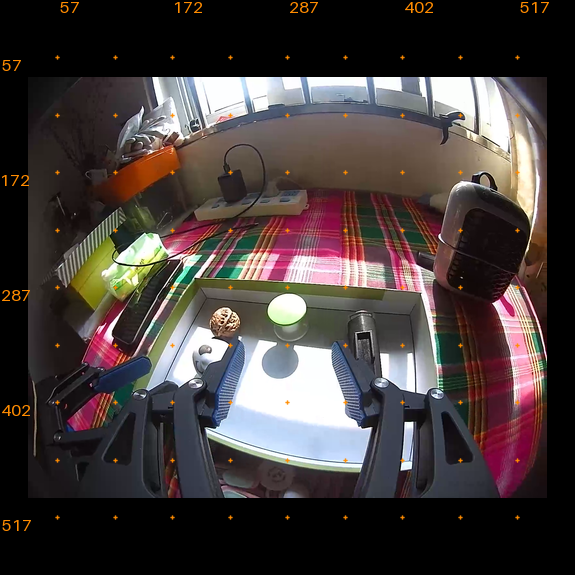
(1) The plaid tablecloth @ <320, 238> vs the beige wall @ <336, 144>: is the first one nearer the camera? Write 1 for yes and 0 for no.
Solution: 1
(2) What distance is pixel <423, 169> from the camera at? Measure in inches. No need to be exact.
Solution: 12 inches
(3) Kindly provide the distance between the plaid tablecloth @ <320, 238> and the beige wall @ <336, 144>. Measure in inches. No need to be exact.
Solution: 10 inches
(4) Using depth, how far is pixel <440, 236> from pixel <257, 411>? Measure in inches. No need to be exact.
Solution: 10 inches
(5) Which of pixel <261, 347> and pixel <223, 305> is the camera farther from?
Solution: pixel <223, 305>
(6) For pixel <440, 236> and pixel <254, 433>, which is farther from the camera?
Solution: pixel <440, 236>
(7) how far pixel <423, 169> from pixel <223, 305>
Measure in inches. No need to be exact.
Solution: 19 inches
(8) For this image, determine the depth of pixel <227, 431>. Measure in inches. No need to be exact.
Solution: 5 inches
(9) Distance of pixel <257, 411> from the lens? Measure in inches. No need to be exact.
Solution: 6 inches
